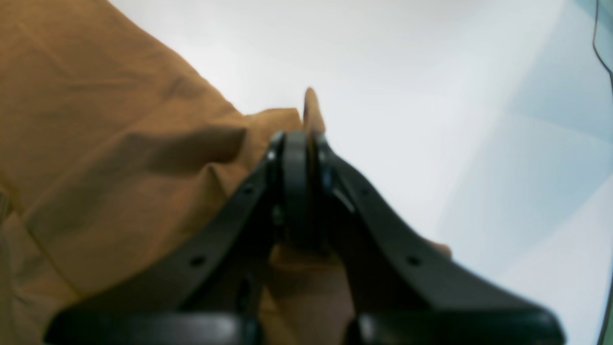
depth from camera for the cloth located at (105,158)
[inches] The estimated depth of the cloth located at (105,158) from the camera is 6.2 inches.
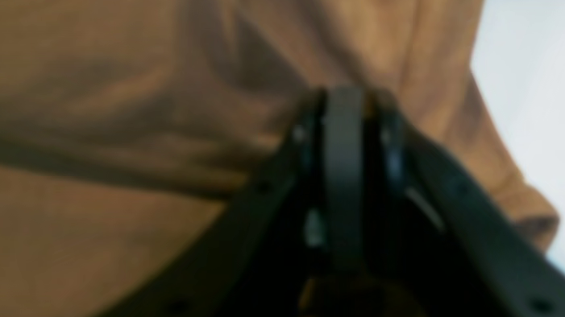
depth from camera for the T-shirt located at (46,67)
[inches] The estimated depth of the T-shirt located at (46,67) from the camera is 4.9 inches.
